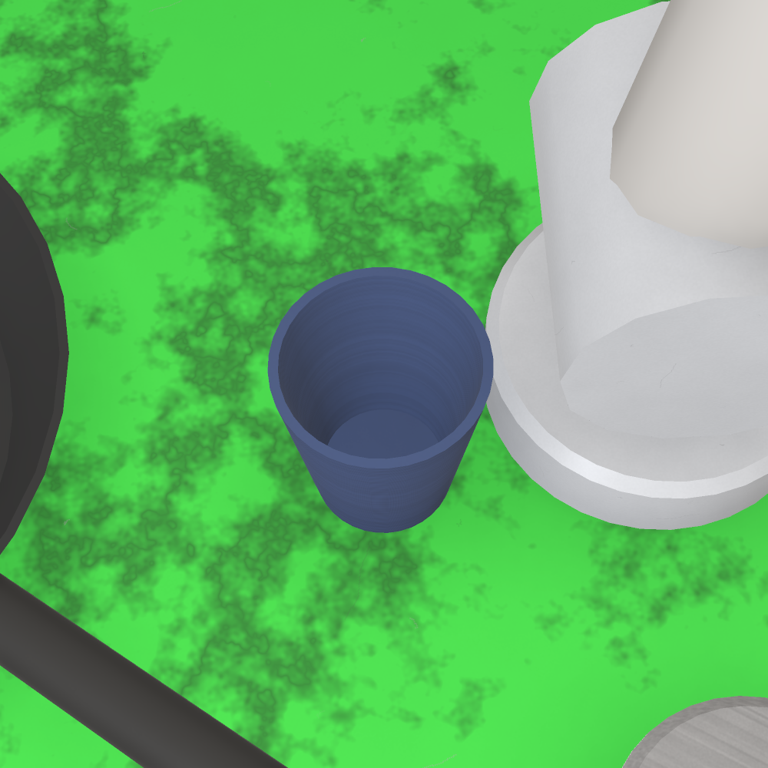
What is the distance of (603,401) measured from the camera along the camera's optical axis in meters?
0.438

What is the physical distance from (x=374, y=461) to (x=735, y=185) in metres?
0.129

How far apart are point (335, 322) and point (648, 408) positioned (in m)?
0.100

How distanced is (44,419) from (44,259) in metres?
0.055

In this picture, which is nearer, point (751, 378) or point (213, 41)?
point (751, 378)

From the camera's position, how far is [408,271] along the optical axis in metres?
0.464

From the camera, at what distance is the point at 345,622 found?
0.496 metres

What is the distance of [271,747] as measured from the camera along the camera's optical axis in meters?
0.479

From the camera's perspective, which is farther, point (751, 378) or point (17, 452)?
point (17, 452)

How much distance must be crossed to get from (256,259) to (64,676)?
0.180 metres

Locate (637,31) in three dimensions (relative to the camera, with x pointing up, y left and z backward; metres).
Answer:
(0.097, -0.070, -0.428)

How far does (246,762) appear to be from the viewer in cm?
41.5

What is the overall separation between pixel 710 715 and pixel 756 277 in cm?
13.5

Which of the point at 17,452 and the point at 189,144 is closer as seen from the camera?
the point at 17,452

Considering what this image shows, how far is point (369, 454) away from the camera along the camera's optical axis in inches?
20.38

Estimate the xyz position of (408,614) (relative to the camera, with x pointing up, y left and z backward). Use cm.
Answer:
(-7.4, -0.8, -49.7)

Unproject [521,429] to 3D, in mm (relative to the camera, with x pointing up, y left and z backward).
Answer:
(-15, -44, -493)

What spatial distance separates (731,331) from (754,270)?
2.0cm

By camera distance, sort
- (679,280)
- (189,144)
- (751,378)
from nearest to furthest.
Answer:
1. (679,280)
2. (751,378)
3. (189,144)

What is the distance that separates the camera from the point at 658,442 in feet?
1.589

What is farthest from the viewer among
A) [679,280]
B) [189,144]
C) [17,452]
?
[189,144]

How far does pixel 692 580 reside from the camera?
50.1 centimetres

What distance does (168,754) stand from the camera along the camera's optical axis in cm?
42.0
